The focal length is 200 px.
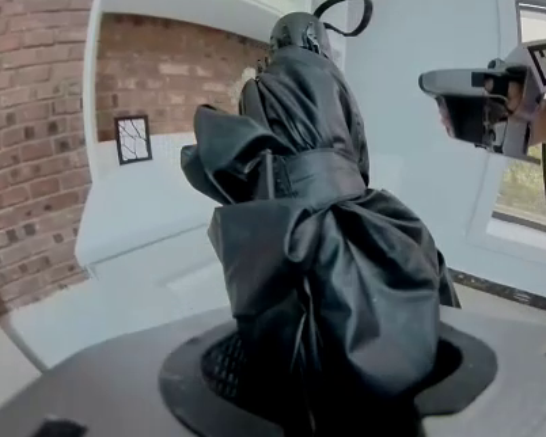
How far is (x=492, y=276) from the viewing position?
0.786 meters

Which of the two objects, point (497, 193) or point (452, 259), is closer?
point (497, 193)

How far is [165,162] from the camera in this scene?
2.414 feet

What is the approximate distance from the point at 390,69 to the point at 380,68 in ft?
0.202

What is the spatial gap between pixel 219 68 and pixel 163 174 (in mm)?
517

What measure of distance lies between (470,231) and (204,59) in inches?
64.10

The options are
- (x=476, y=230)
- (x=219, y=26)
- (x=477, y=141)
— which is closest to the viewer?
(x=477, y=141)

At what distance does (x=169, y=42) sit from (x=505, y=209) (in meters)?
1.863

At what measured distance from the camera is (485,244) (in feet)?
2.583

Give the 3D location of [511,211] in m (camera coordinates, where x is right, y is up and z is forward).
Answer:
(1.333, 0.006, 0.681)

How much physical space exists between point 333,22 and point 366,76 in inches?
15.52

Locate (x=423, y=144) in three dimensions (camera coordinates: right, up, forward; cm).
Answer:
(83.0, 41.7, 90.6)

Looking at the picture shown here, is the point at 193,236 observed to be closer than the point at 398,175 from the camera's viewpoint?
Yes

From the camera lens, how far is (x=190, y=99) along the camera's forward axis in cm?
78.5

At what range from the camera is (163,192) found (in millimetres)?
764

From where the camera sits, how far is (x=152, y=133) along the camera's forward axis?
29.36 inches

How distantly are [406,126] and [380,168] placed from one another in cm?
30.5

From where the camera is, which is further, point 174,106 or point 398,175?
point 398,175

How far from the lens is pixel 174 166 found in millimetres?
762

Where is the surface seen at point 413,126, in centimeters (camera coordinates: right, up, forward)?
(77.9, 52.4, 91.4)

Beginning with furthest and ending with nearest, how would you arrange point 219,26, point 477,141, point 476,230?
1. point 476,230
2. point 219,26
3. point 477,141

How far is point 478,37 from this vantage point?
482mm

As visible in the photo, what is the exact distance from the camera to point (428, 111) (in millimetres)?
830
